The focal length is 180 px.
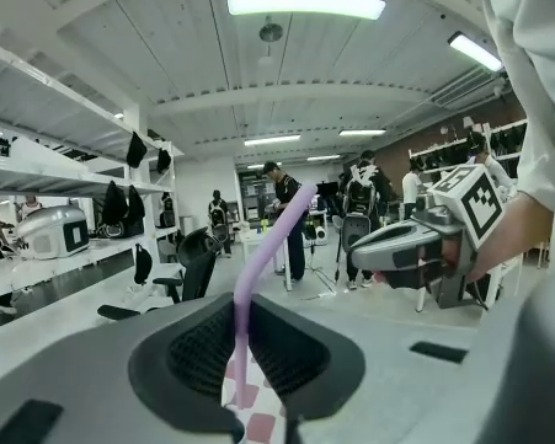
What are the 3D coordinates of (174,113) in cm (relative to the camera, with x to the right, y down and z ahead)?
(-148.2, -162.2, 218.6)

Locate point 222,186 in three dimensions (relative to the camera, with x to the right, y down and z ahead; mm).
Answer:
(-1415, -924, 4572)

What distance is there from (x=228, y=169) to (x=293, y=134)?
190.7cm

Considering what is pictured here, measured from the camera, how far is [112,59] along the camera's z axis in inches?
38.23

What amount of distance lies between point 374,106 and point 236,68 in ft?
9.76

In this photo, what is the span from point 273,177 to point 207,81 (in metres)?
1.58

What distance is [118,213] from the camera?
0.82 metres

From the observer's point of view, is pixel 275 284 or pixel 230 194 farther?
pixel 230 194

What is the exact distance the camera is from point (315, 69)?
2074 mm

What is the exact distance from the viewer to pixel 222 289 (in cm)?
248.4

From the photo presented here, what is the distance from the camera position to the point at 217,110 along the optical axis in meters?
2.65

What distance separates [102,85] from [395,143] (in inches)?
259.98

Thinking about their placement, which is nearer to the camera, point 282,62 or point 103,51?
point 103,51

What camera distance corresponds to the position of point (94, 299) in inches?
32.85

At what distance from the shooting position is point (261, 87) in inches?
90.37

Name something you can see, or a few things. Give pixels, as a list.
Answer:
- purple straw [252,263]

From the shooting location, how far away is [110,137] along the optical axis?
37.67 inches

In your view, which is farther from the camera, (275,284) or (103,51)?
(275,284)
